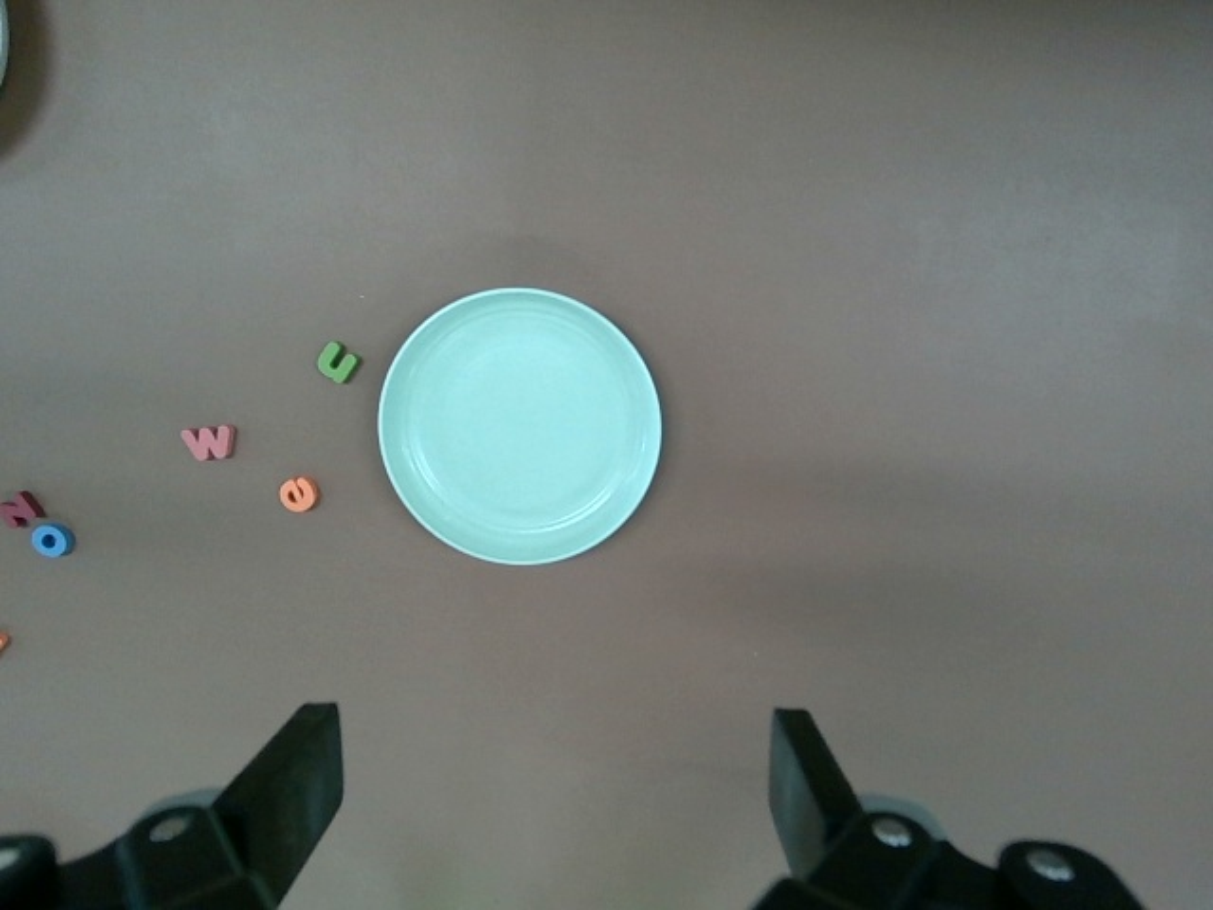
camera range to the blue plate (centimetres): 53
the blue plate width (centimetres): 20
